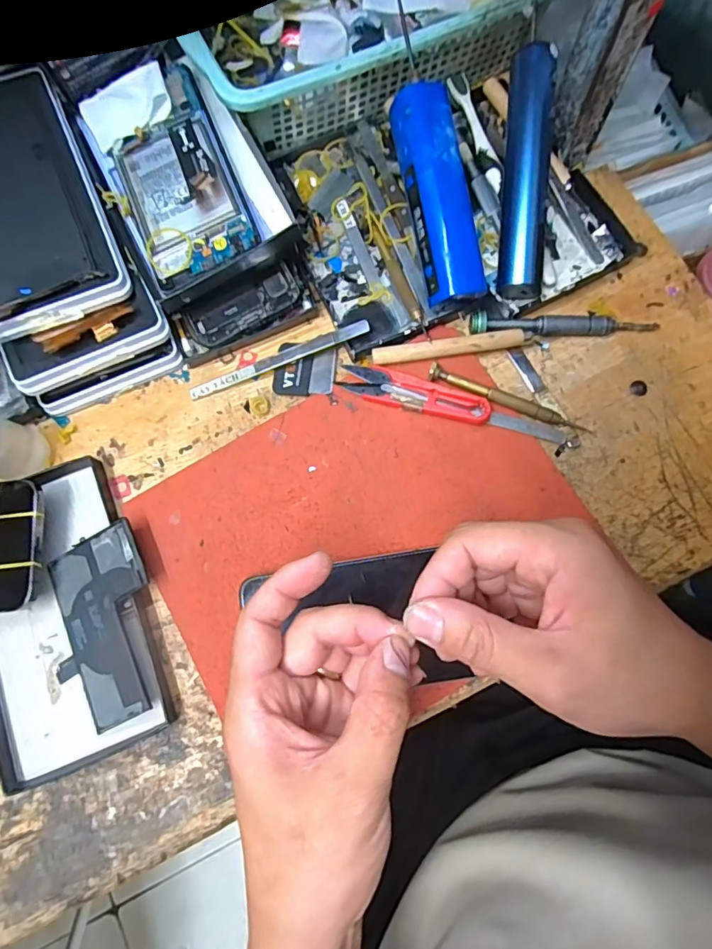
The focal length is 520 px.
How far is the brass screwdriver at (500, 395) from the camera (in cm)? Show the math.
Edges: (429, 370), (591, 433)
True span across the line of sight ≈ 11.4 cm
Apparent span = √((591 − 429)² + (433 − 370)²) = 174 px
Distance from the camera = focal length × true span / apparent span = 520 × 11.4 / 174 = 34.1 cm
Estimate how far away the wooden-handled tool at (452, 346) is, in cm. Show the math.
Edges: (371, 358), (532, 336)
True span across the line of sight ≈ 10.9 cm
Apparent span = √((532 − 371)² + (358 − 336)²) = 162 px
Distance from the camera = focal length × true span / apparent span = 520 × 10.9 / 162 = 35.0 cm
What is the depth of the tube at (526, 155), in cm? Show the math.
Edges: (535, 42), (516, 301)
True span across the line of sight ≈ 17.4 cm
Apparent span = √((535 − 516)² + (301 − 42)²) = 260 px
Distance from the camera = focal length × true span / apparent span = 520 × 17.4 / 260 = 34.8 cm
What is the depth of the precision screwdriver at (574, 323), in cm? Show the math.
Edges: (469, 323), (658, 329)
True span across the line of sight ≈ 12.9 cm
Apparent span = √((658 − 469)² + (329 − 323)²) = 189 px
Distance from the camera = focal length × true span / apparent span = 520 × 12.9 / 189 = 35.5 cm
